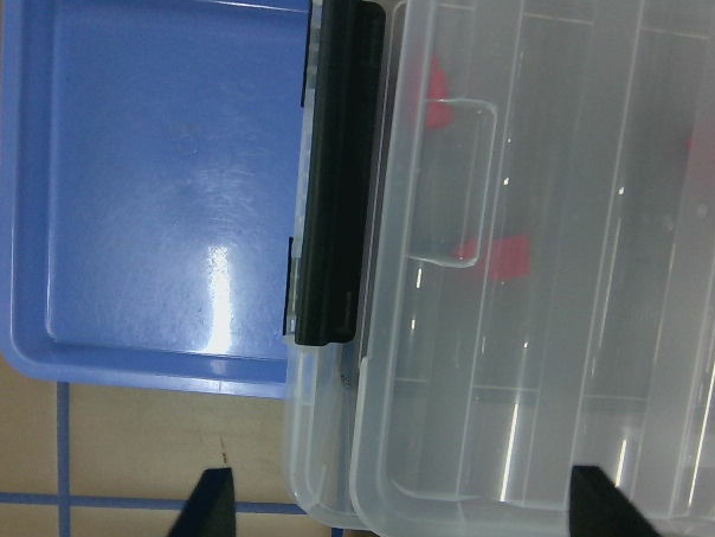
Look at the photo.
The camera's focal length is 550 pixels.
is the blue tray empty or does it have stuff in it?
it looks empty
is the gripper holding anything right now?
it doesn't look like it's gripping anything, its fingers are spread apart.
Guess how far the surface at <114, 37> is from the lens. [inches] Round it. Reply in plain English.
The surface at <114, 37> sits about 17 inches away.
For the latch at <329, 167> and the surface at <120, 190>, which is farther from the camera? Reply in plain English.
That would be the surface at <120, 190>.
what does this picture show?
a clear plastic container with a black latch and some red pieces visible through it sits next to a blue tray on a tan surface with blue lines, with dark gripper tips at the bottom edge.
